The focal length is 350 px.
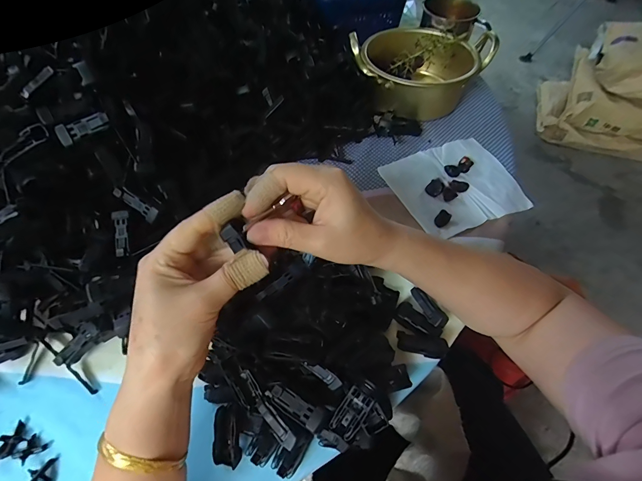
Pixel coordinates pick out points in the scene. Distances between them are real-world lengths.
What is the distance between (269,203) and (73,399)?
262mm

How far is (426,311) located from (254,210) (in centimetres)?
20.6

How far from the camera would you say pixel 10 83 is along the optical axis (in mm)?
302

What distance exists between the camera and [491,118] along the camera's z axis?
1.798 ft

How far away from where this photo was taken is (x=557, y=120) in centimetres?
181.4

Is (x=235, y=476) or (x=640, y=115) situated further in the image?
(x=640, y=115)

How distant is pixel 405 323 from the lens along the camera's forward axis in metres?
0.350

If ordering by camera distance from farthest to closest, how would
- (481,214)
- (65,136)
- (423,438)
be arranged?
(423,438) > (481,214) > (65,136)

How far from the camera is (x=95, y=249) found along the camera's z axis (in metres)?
0.321

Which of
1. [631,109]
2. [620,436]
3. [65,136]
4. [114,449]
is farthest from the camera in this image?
[631,109]

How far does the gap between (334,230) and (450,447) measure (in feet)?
1.321

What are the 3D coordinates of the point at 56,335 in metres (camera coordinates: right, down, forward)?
(-0.262, 0.094, 0.342)

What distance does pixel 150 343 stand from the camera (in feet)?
0.667

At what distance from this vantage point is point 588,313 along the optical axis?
0.311m

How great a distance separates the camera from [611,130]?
71.51 inches

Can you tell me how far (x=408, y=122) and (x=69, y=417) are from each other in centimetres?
54.4

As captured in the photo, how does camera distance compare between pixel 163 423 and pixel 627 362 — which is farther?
pixel 627 362

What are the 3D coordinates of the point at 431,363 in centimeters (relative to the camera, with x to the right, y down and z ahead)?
(10.7, 11.8, 33.3)

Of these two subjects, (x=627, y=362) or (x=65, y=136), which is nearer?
(x=627, y=362)

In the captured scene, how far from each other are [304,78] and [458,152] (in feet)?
0.788

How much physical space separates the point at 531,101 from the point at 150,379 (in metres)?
2.440

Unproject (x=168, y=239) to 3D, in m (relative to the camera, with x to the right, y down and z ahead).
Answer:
(-0.100, -0.001, 0.227)

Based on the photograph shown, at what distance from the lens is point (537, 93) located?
2.063 meters
